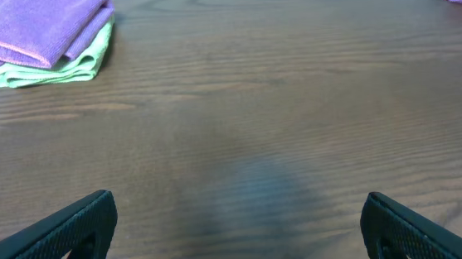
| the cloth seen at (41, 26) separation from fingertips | 14.1 inches. |
